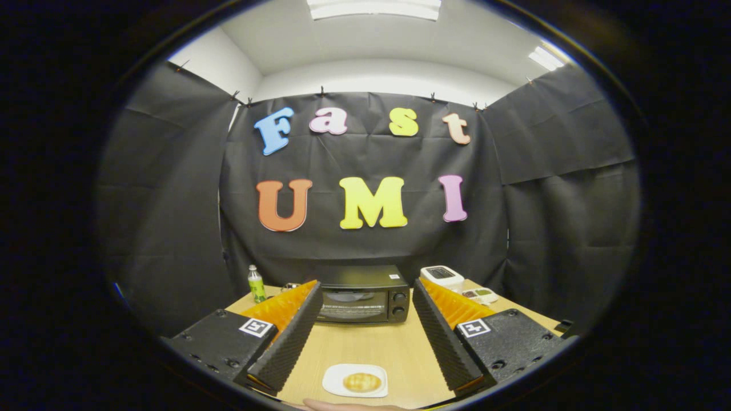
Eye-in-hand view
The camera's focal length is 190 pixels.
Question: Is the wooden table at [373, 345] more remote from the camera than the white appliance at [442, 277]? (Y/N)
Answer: N

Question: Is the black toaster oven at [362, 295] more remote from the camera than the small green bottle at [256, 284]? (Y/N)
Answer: N

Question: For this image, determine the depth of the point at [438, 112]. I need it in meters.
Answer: roughly 1.143 meters

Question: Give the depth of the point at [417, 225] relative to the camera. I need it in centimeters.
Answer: roughly 97.0 centimeters

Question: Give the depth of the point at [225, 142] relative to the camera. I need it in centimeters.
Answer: roughly 88.7 centimeters

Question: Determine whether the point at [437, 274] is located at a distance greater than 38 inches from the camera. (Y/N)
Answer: N

